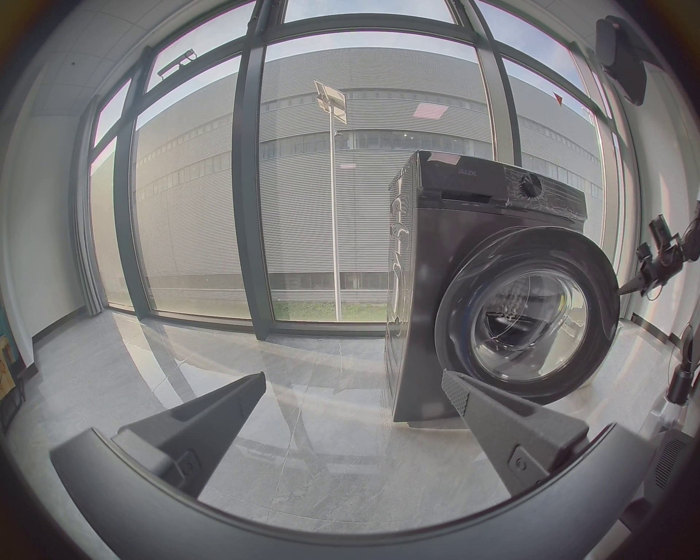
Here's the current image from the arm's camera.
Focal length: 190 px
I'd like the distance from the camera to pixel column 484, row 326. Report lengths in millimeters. It's roughly 443 mm from the lens.
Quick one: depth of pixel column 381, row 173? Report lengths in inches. I'd estimate 35.3 in.
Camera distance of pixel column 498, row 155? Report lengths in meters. Close to 0.787 m.
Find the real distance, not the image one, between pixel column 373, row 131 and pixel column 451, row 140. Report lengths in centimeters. I get 43.3 cm.
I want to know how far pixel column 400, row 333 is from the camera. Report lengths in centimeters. That's 53.3 cm.
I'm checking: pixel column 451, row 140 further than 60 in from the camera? No.
